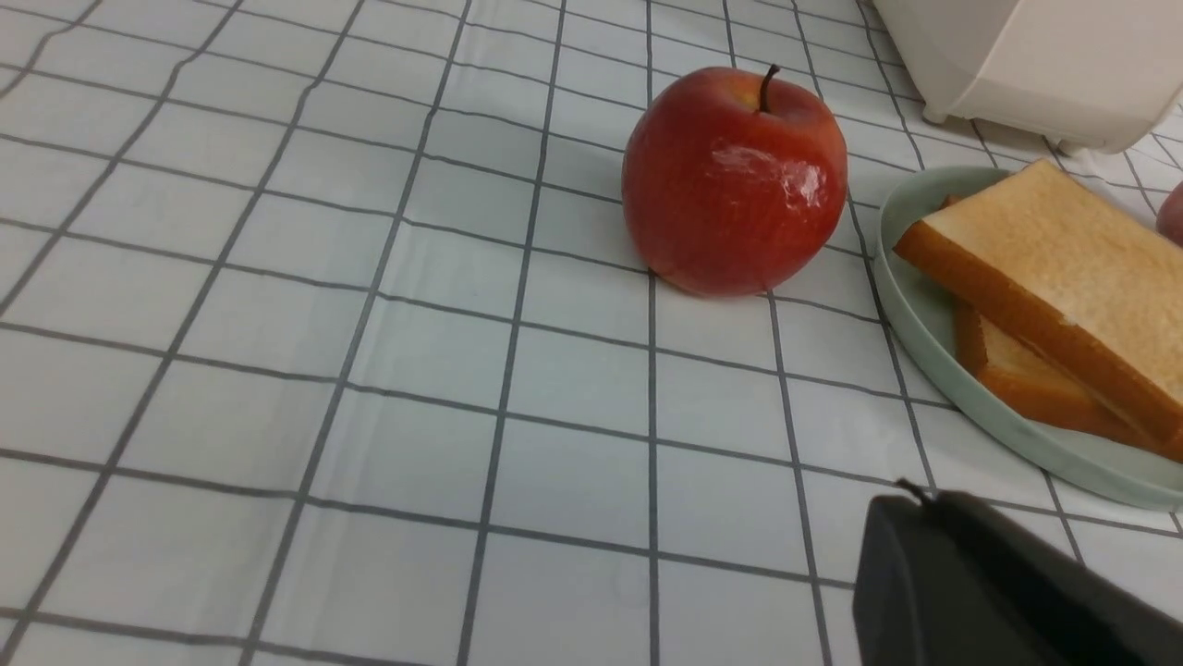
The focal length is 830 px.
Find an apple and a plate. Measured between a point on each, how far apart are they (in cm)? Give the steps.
Apple: pixel (733, 177), depth ~ 26.4 cm
Plate: pixel (1111, 468), depth ~ 27.3 cm
Difference across the image ~ 15.5 cm
Depth difference = 27.3 - 26.4 = 0.9 cm
Total distance = sqrt(difference across the image**2 + depth difference**2) = sqrt(15.5**2 + 0.9**2) = 15.5 cm
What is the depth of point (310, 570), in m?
0.20
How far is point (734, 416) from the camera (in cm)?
27.1
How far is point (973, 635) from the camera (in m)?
0.08
